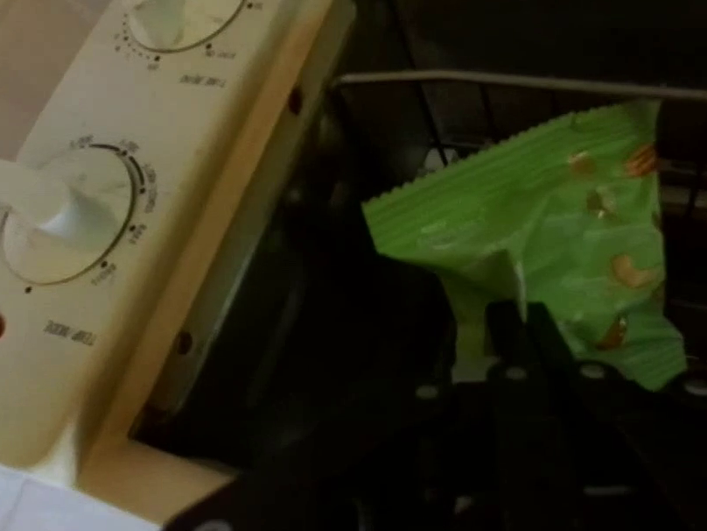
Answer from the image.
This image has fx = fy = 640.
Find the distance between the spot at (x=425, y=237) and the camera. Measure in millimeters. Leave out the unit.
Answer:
154
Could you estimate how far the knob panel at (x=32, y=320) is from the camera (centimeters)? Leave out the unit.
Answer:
17.6
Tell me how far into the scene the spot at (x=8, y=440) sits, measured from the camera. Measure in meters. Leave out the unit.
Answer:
0.165
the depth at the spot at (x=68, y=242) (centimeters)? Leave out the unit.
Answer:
17.6
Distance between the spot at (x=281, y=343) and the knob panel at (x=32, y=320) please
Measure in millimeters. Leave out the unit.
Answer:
71
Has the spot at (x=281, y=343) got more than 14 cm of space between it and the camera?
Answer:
Yes.
